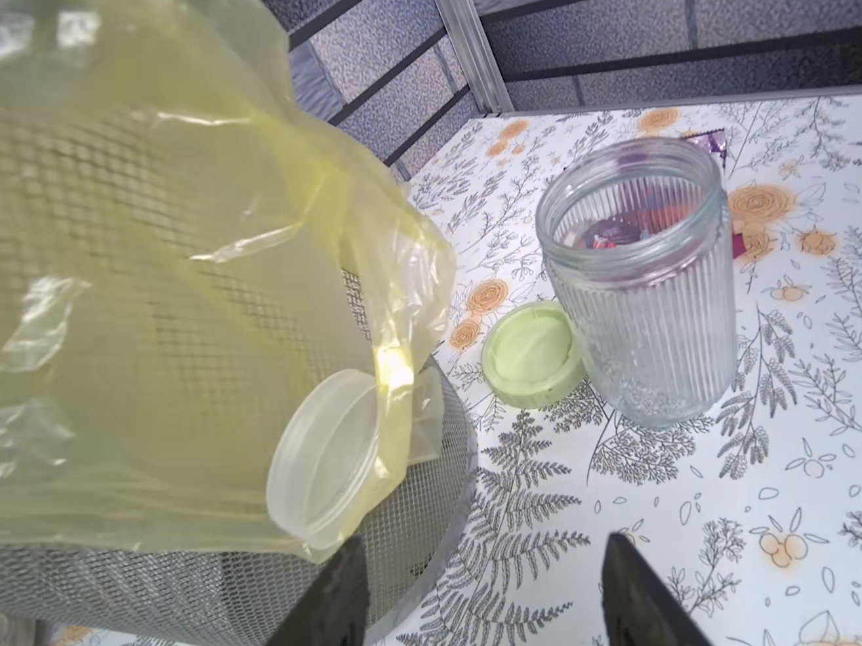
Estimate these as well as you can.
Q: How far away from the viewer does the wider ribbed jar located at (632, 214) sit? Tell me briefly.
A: 0.213 m or so.
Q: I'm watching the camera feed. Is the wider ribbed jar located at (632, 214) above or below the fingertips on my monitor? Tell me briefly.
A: The wider ribbed jar located at (632, 214) appears above the fingertips in the camera image.
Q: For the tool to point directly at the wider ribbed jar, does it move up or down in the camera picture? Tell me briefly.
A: Up, in its own frame.
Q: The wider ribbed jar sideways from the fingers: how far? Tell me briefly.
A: Something like 0.073 m to the right.
